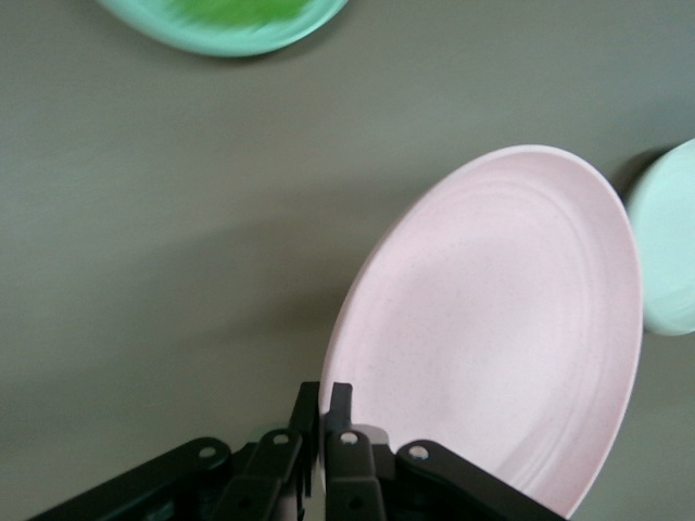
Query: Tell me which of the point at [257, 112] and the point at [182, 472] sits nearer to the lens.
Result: the point at [182, 472]
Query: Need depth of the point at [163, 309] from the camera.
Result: 30.0 centimeters
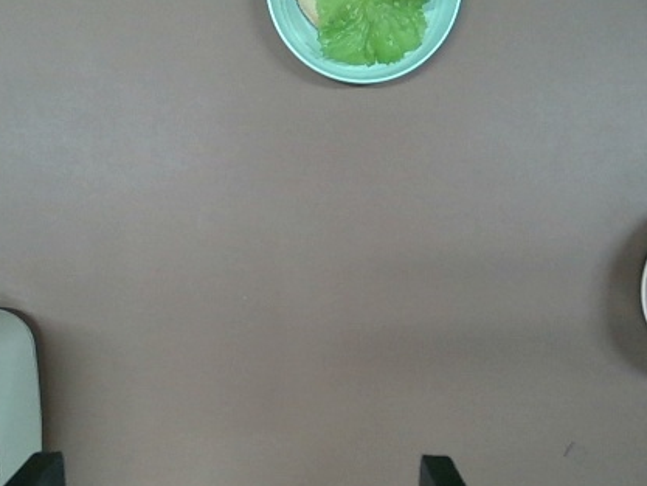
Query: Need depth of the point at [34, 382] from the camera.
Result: 62.4 centimeters
